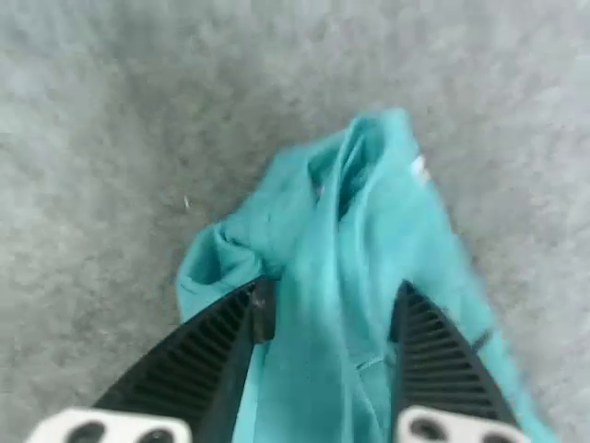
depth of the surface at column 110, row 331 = 16cm.
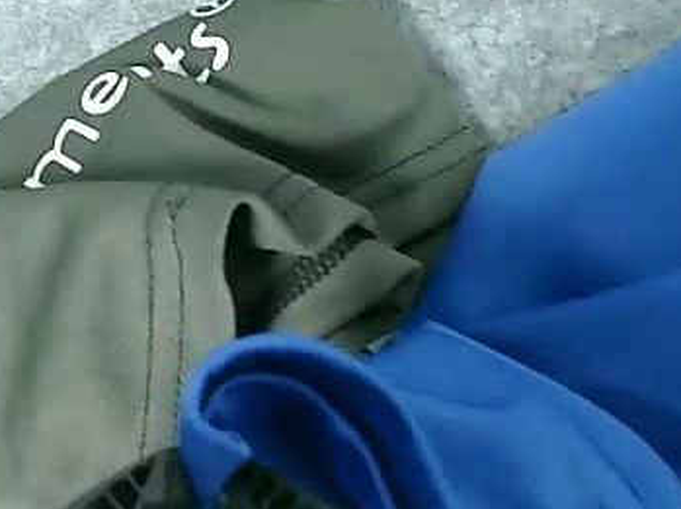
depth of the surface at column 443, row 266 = 21cm.
